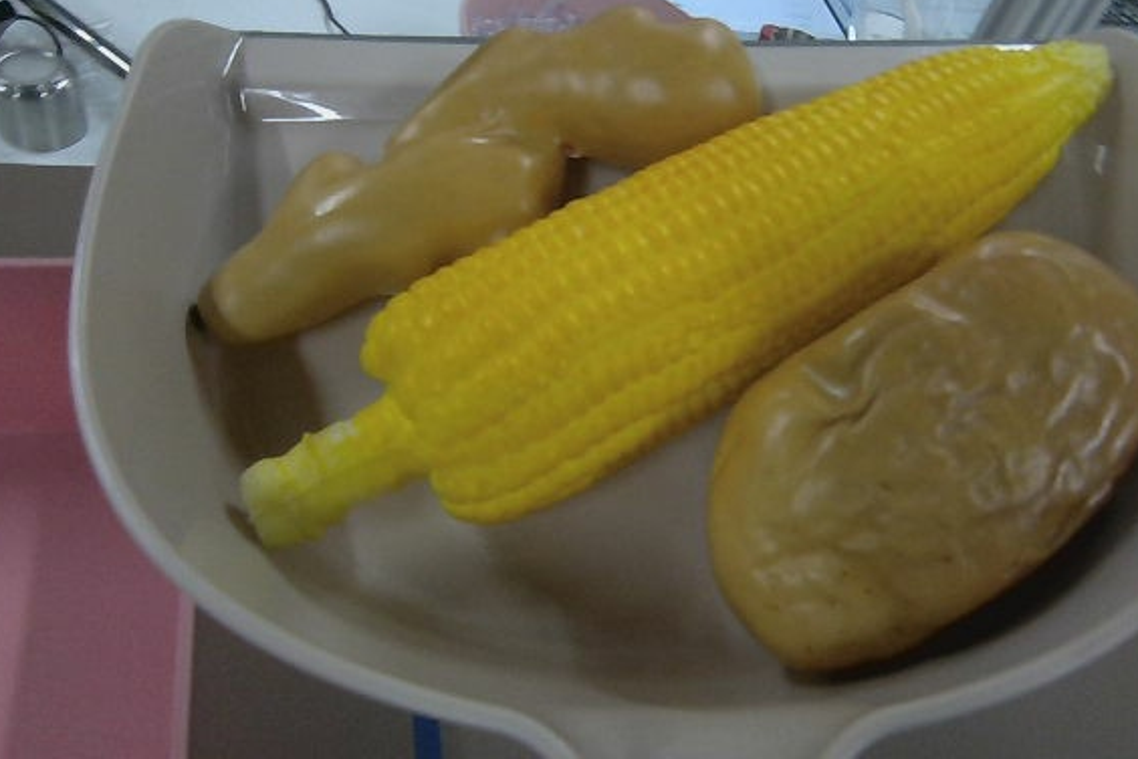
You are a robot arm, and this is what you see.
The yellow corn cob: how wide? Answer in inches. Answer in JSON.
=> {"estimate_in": 1.8}
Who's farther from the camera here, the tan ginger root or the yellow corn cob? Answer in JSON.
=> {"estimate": "tan ginger root"}
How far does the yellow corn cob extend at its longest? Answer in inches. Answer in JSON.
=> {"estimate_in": 8.0}
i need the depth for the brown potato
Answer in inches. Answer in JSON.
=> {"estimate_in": 6.0}
